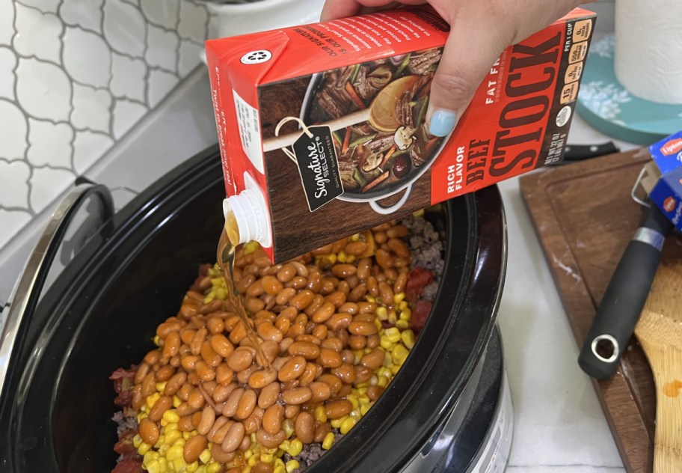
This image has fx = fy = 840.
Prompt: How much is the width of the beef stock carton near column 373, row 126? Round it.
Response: 4 inches

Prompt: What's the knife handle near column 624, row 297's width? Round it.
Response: 1 inch

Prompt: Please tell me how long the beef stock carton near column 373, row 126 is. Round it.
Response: 7 inches

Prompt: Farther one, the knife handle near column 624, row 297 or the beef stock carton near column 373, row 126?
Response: The knife handle

